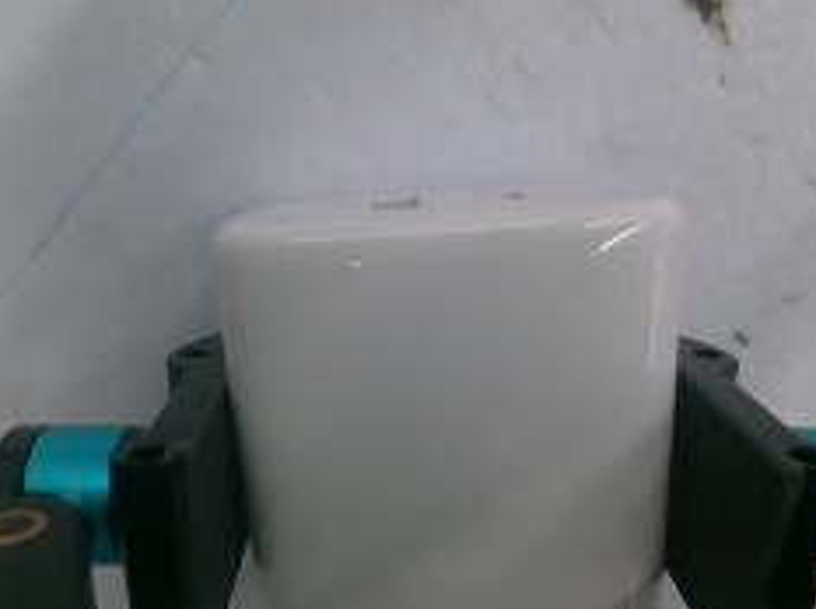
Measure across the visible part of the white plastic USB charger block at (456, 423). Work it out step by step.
Physical size: about 4.3 cm
Endpoints: (238, 431), (669, 417)
Size in pixels = sqrt((669 - 238)^2 + (431 - 417)^2) = 431 px
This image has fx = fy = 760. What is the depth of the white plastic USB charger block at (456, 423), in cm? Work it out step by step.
Depth = focal length * physical size / size in pixels = 760 * 4.3 / 431 = 7.6 cm
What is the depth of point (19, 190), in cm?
9.6
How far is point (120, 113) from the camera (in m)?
0.09
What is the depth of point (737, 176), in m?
0.09
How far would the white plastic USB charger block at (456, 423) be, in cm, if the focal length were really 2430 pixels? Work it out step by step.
Depth = focal length * physical size / size in pixels = 2430 * 4.3 / 431 = 24.2 cm
